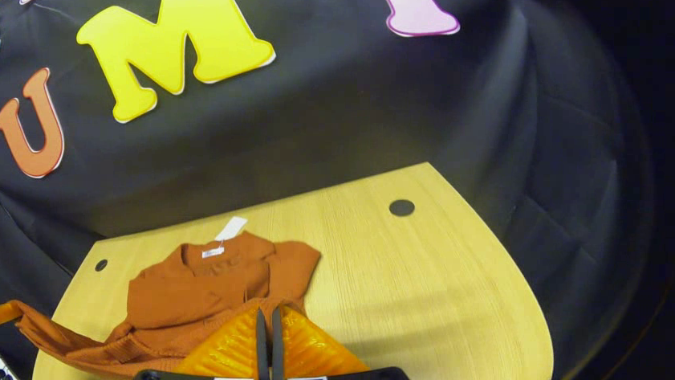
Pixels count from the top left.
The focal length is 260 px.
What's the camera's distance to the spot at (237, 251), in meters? 0.492
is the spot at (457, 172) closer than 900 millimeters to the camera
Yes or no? Yes.
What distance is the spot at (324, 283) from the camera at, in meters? 0.416
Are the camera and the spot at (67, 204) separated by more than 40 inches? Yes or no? No.
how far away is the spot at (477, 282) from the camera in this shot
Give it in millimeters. 361
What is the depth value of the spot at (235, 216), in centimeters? 61.5
